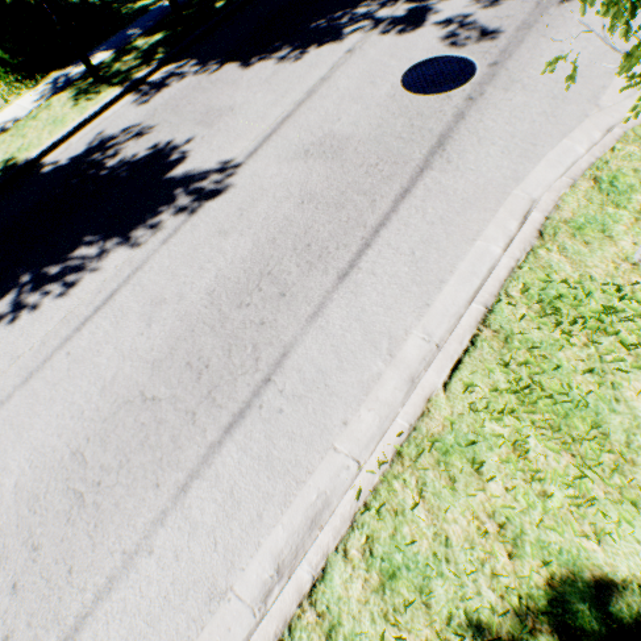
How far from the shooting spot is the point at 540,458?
326 centimetres

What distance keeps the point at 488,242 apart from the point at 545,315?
1.11 metres

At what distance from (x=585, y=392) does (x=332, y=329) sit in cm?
228

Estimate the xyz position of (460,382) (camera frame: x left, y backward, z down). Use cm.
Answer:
(-121, -372, 53)

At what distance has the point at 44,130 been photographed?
8.72 m

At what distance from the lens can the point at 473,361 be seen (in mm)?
3788

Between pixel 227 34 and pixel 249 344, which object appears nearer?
pixel 249 344

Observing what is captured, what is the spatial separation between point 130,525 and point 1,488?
166cm

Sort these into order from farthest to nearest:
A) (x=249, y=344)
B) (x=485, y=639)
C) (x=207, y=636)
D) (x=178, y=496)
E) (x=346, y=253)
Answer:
(x=346, y=253) > (x=249, y=344) > (x=178, y=496) > (x=207, y=636) > (x=485, y=639)

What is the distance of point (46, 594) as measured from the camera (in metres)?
3.71

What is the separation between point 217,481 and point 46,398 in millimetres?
2513

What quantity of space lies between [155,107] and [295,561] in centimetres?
850

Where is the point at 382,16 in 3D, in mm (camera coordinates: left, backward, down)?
(-1206, -7986, -5953)

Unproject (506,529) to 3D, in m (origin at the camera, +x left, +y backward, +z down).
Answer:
(-1.31, -3.08, 1.48)

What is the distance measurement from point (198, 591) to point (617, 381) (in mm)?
3722

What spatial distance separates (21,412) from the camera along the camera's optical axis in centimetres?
485

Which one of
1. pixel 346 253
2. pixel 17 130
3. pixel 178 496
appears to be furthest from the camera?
pixel 17 130

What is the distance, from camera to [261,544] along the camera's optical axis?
3525 millimetres

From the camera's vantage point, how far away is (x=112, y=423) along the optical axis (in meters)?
4.48

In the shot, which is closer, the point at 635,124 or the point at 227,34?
the point at 635,124

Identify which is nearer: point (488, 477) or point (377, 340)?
point (488, 477)

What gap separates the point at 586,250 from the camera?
13.5ft

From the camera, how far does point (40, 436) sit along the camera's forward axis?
461 cm
